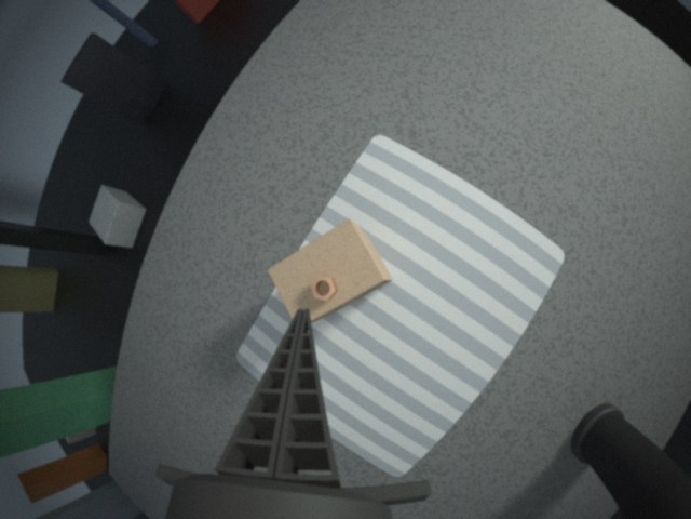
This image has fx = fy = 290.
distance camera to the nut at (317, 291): 24.3cm
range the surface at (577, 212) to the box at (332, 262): 31.2cm
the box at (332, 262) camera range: 24.7cm
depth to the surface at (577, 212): 27.6cm
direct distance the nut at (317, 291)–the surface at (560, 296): 28.7cm
